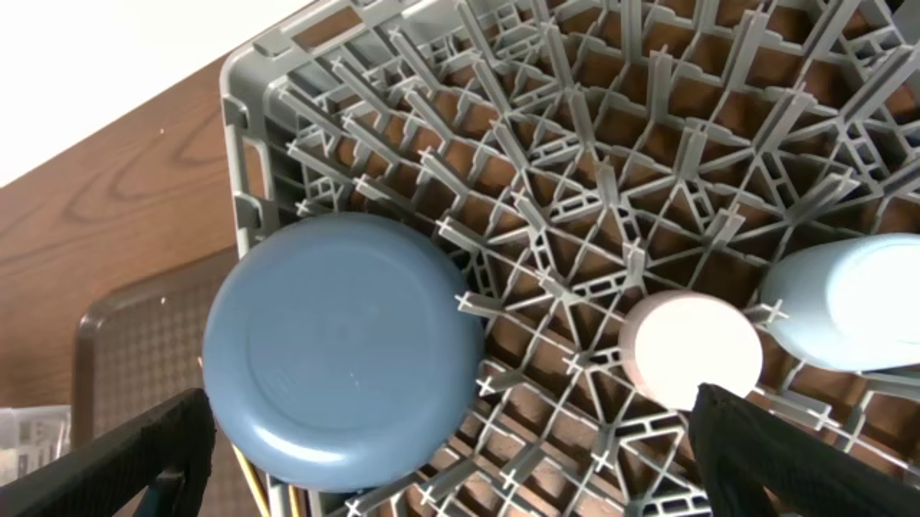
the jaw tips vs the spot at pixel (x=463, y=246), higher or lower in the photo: lower
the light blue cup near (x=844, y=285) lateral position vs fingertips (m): 0.178 right
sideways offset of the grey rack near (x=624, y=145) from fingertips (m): 0.129 right
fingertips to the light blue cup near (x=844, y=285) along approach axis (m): 0.117
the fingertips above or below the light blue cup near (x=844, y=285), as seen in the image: below
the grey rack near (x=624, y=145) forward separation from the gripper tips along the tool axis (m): 0.292
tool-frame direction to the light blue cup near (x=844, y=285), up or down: down
